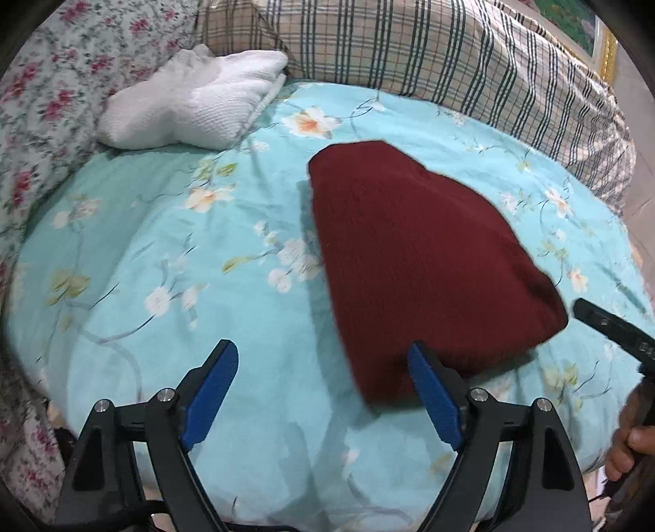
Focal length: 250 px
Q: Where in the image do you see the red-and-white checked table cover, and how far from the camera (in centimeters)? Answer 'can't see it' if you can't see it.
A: can't see it
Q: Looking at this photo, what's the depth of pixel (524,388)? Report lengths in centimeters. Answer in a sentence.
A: From the look of it, pixel (524,388) is 17.2 cm from the camera.
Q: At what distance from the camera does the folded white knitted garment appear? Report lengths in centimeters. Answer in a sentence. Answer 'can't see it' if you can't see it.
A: Seen from the camera, the folded white knitted garment lies at a depth of 29.0 cm.
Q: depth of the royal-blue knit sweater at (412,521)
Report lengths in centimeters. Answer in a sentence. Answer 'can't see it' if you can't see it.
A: can't see it
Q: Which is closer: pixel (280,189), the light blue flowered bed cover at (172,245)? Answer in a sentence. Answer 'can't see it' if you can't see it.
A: In the comparison between pixel (280,189) and the light blue flowered bed cover at (172,245), the closer to the camera is the light blue flowered bed cover at (172,245).
